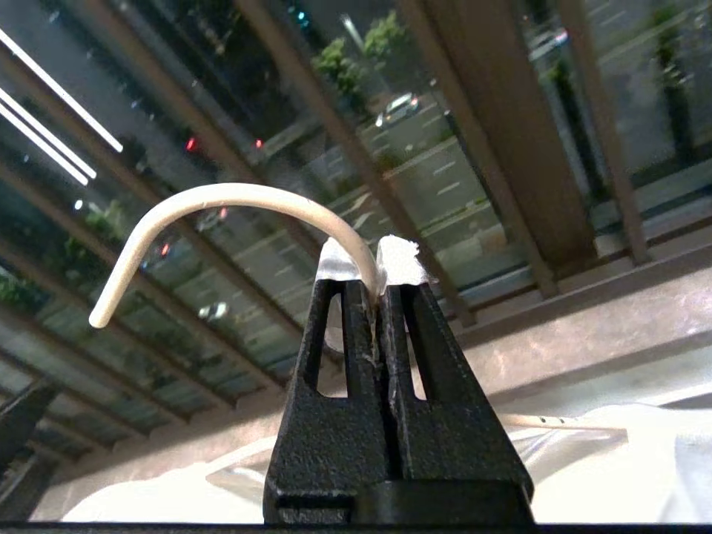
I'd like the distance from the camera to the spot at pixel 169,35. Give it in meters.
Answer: 0.511 meters.
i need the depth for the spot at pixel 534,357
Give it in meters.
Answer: 0.693 meters.
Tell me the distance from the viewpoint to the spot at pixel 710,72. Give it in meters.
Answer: 0.535 meters.
